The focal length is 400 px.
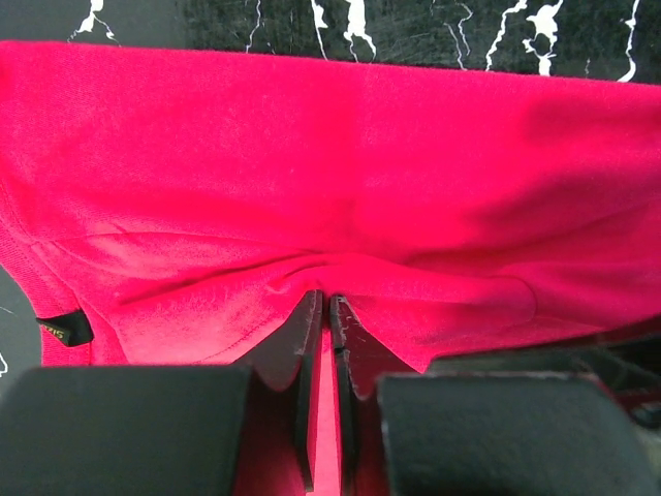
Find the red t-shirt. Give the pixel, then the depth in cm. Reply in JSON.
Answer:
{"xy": [309, 186], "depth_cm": 15.1}

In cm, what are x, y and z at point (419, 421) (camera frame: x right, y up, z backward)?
(0.8, -1.6, -3.8)

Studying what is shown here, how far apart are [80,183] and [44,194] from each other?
0.053 ft

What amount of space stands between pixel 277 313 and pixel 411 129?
0.087 metres

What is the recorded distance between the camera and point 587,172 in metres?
0.143

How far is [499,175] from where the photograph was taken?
145 millimetres

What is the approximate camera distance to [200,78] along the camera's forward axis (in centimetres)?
13.8

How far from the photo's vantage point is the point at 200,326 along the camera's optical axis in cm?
17.0

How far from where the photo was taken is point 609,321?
0.157 m

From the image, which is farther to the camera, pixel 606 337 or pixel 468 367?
pixel 468 367

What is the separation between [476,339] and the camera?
16.6cm

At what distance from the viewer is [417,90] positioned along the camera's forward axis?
0.138 m

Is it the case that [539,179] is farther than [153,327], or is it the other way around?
[153,327]

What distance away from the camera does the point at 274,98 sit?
140 millimetres

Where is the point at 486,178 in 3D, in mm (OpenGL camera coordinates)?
(56, 27, -145)

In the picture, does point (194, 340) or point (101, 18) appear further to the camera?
point (194, 340)

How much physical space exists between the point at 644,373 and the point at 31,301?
0.775 feet
